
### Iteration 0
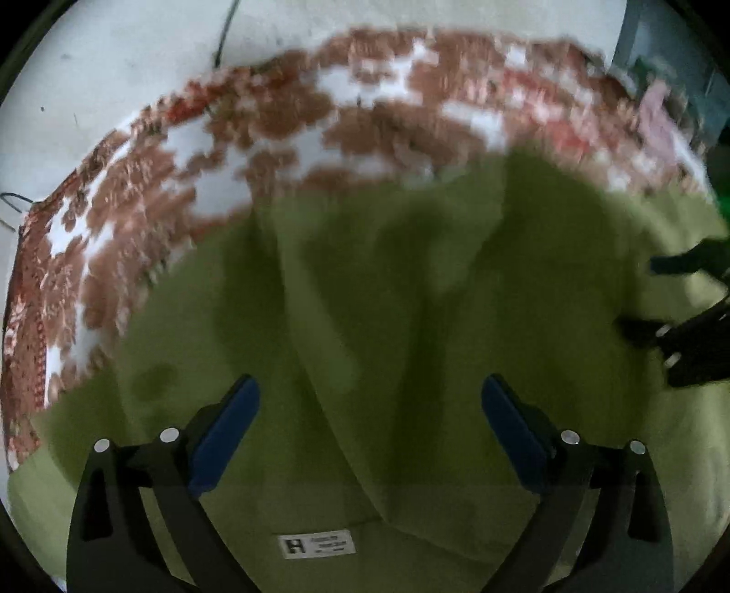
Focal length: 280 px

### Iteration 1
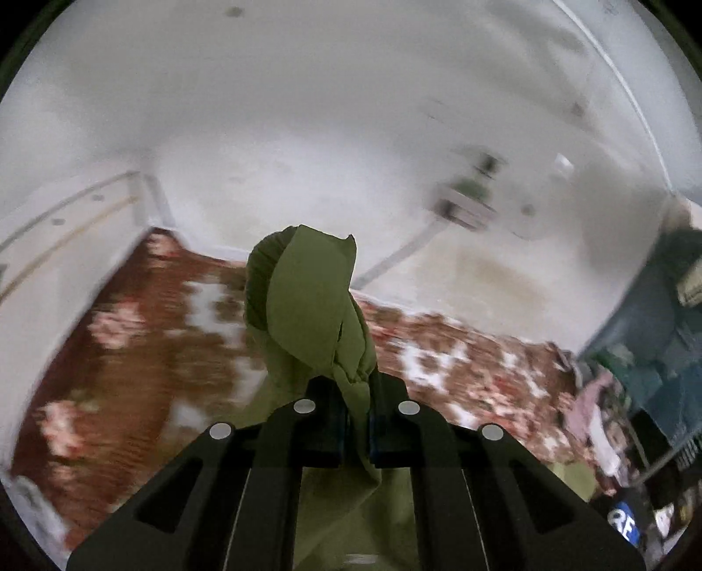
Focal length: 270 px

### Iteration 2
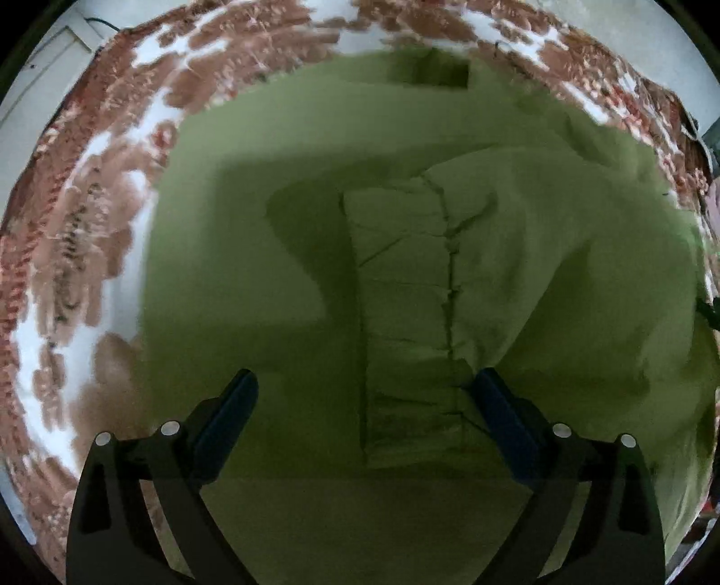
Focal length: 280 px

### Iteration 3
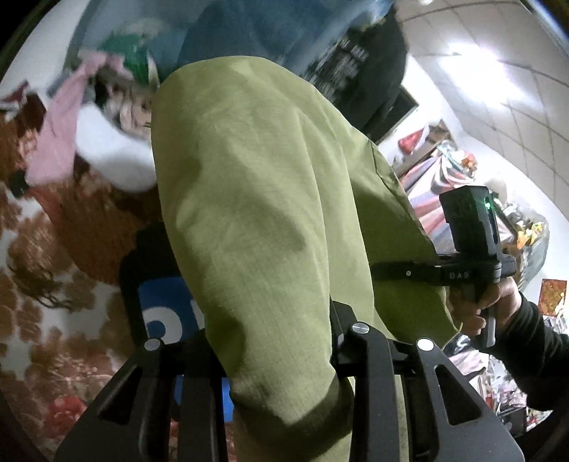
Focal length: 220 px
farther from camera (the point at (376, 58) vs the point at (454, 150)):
The point at (454, 150).
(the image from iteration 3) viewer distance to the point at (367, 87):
475 mm.
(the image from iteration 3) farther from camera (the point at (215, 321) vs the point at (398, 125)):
The point at (398, 125).
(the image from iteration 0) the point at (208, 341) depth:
180 mm.
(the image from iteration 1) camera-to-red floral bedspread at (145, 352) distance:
436 mm.
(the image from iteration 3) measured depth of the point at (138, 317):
305 mm.
